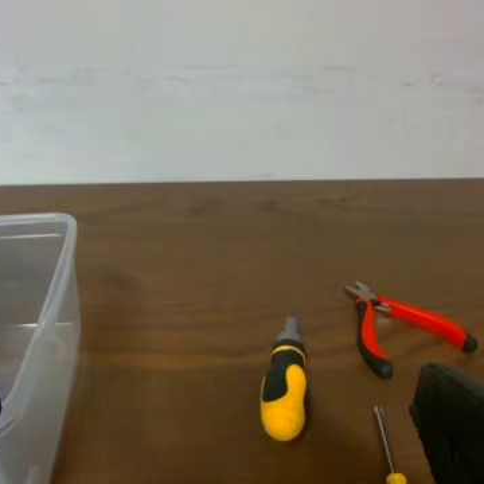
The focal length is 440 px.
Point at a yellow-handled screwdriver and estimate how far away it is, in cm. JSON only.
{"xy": [284, 381], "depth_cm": 27.3}
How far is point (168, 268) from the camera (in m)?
0.44
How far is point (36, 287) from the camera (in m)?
0.33
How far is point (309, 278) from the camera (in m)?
0.42
